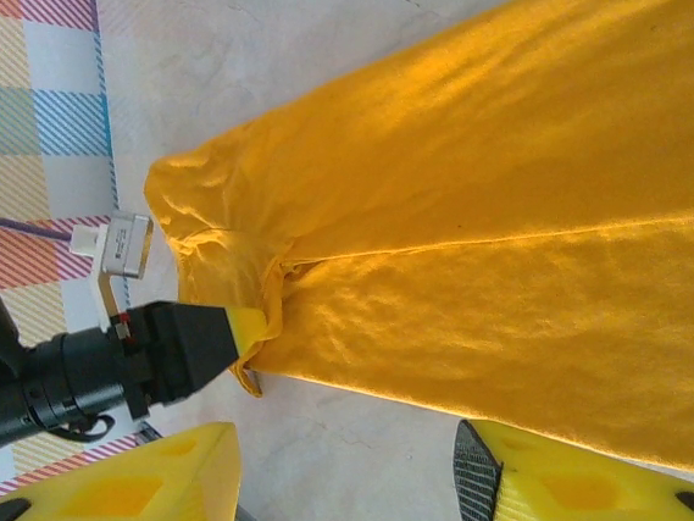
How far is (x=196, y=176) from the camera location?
448 mm

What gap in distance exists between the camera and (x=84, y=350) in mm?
293

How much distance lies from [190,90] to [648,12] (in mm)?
391

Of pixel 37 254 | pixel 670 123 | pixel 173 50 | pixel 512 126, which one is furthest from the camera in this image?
pixel 37 254

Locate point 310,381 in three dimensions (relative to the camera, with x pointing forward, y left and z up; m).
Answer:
(0.387, 0.030, -0.098)

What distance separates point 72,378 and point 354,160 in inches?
8.72

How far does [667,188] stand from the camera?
0.19 meters

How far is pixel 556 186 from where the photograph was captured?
0.22 m

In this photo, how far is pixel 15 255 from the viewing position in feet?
2.05

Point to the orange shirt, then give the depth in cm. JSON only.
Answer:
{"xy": [504, 216], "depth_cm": 24.1}

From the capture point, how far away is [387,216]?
0.967ft

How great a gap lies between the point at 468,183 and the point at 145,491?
0.22m

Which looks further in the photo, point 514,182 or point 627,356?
point 514,182

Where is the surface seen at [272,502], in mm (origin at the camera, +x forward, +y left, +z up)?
(462, 73, -236)

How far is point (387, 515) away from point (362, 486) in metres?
0.03

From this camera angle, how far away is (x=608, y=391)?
218 mm

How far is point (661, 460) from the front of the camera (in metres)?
0.20

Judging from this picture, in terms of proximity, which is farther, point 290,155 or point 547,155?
point 290,155
